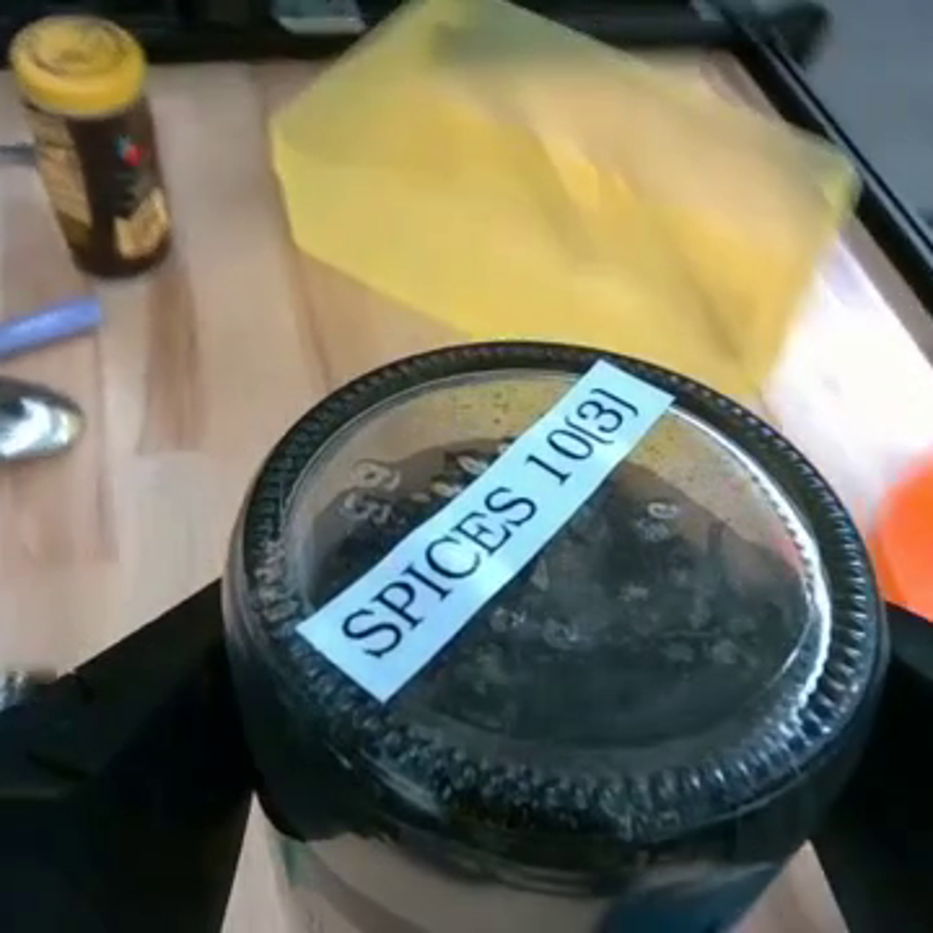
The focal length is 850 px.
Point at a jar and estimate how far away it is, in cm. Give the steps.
Position in the image: (79, 60)
Endpoints: (37, 159), (153, 130)
Apparent size = √((153 - 37)² + (159 - 130)²) = 120 px
Actual size ≈ 5.1 cm
Depth = focal length × actual size / apparent size = 850 × 5.1 / 120 = 36.1 cm
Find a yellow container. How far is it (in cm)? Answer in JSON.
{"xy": [529, 182], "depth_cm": 49.7}
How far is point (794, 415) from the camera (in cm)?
42.7
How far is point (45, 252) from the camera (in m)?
0.412
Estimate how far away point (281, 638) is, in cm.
6.8
